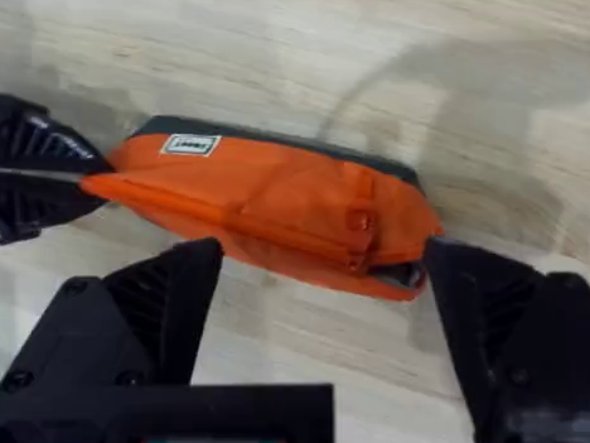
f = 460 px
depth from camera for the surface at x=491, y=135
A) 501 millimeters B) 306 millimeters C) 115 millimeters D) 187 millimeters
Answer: B
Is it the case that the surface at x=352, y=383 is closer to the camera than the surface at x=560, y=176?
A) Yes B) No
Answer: B
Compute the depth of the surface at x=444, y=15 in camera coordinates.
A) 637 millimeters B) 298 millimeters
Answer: B
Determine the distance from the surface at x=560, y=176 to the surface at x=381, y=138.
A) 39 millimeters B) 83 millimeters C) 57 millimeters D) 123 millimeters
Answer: D
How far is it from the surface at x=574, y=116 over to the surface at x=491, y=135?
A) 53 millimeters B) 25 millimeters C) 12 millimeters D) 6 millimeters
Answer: A
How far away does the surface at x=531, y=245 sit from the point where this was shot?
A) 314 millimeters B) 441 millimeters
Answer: A
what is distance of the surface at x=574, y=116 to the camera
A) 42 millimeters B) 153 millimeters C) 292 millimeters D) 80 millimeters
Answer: C
